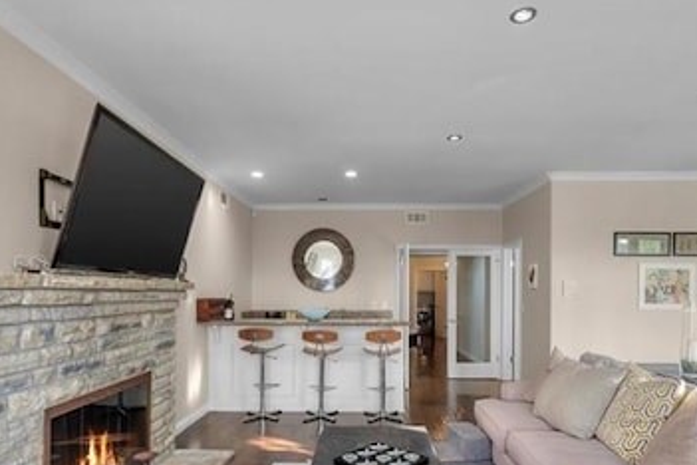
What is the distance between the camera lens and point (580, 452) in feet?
8.25

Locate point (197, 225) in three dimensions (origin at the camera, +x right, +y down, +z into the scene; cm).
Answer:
(-147, -3, 499)

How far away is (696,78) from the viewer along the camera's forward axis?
9.55 ft

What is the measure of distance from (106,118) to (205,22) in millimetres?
634

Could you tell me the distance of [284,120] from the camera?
3.68 metres

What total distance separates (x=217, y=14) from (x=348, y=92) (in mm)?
1000

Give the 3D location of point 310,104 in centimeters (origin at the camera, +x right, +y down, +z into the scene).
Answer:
(-24, -80, 337)

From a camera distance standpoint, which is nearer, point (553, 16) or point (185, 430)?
point (553, 16)

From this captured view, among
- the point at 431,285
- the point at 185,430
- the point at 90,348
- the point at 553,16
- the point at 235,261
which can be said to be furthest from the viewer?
the point at 431,285

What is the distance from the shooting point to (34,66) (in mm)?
2624

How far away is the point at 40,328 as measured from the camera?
234 centimetres

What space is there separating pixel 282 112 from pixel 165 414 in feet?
7.72

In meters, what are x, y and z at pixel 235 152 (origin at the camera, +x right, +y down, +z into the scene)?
(-0.98, -0.66, 4.51)

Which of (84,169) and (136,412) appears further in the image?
(136,412)

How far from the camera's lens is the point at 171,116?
12.0 feet

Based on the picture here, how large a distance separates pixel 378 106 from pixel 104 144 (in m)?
1.68

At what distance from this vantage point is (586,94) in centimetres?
316

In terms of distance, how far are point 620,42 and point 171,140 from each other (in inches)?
125

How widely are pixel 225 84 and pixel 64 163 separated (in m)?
0.99

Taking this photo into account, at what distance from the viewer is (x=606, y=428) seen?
2592 mm

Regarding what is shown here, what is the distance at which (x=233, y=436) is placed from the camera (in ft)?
14.1

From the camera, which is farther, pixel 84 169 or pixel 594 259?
pixel 594 259

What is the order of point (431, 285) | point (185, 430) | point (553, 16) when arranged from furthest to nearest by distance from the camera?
point (431, 285) > point (185, 430) > point (553, 16)
